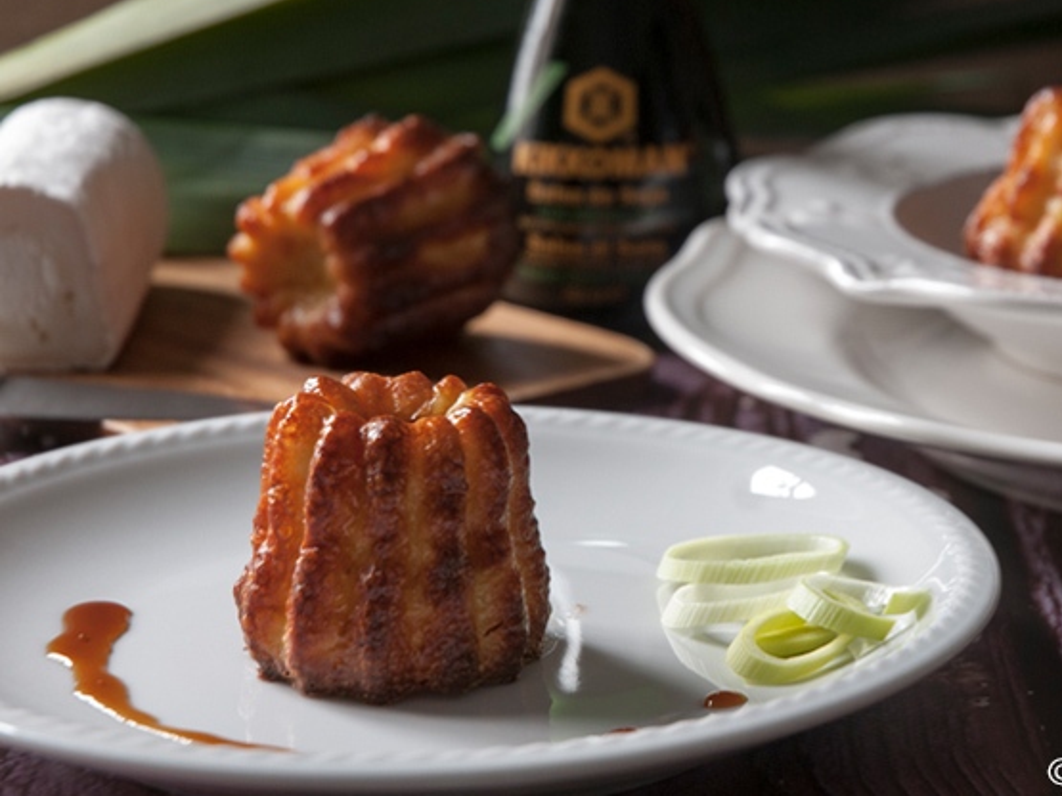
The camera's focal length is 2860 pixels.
Prompt: Jaw opening for the caneleì pastry at column 393, row 542 in cm? Digits only.
Response: 4.9

Prompt: Need depth of the leek slice at column 752, row 557 from the camera. [cm] Digits only.
Response: 46.1

Prompt: Figure out whether the brown sauce puddle at column 102, row 682 or the wooden cutting board is nearer the camera.
Response: brown sauce puddle

Prompt: The bottle label: how wide in cm? Digits only.
Response: 4.2

Prompt: Length of the leek slice at column 752, row 557 (longest side) in cm? Digits only.
Response: 3.0

Prompt: What's the distance from my viewpoint to the bottle label in cm? Digits only.
Response: 67.4

Prompt: The brown sauce puddle at column 102, row 682 width in cm? Digits only.
Response: 1.5

Prompt: At what distance from the camera does the caneleì pastry at column 393, row 542 appear in cm? Digits only.
Response: 42.2

